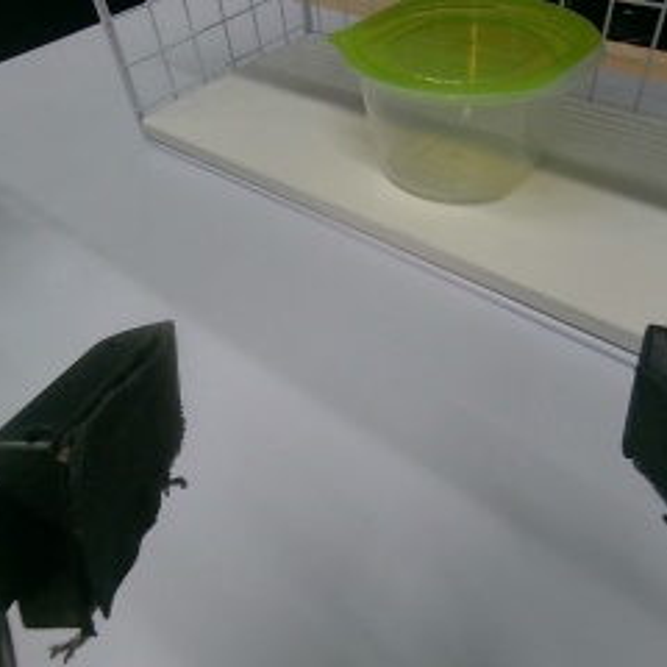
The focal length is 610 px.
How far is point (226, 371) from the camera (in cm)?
24.0
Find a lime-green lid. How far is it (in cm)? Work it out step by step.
Location: (440, 48)
Endpoints: (340, 48), (598, 48)
Size in pixels = 598 - 340 = 258 px
Actual size: about 10.4 cm
Depth = focal length * actual size / size in pixels = 610 * 10.4 / 258 = 24.6 cm
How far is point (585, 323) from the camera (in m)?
0.229
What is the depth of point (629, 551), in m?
0.178
